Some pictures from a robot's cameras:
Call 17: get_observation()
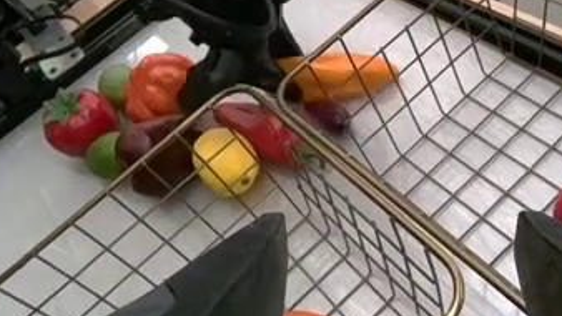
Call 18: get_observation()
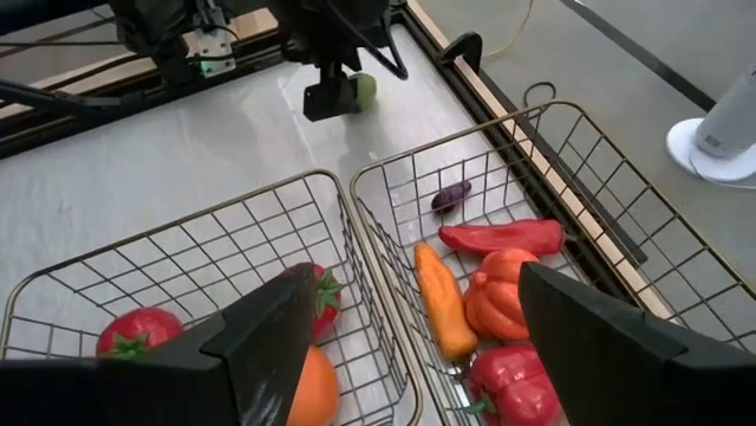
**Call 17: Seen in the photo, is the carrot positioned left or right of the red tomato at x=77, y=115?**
right

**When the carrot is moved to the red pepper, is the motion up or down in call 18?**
up

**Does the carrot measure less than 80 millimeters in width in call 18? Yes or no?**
yes

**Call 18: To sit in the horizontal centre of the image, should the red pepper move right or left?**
left

